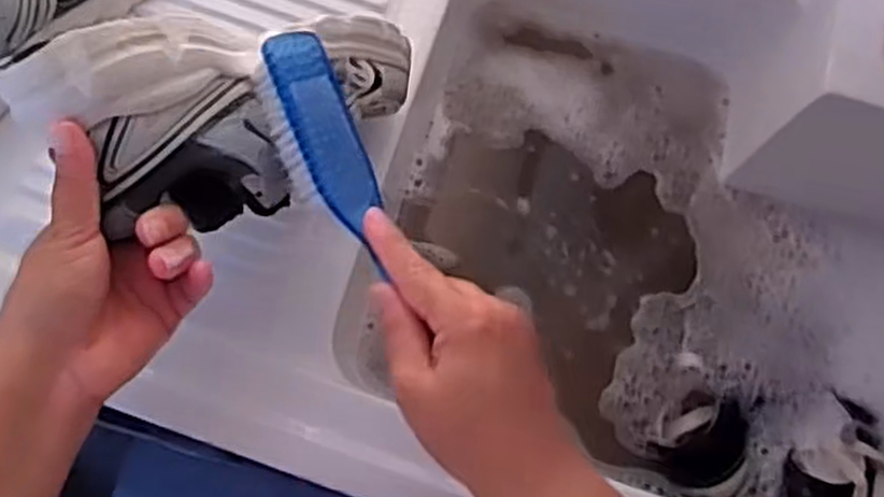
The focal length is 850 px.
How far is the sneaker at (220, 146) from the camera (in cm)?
46.2
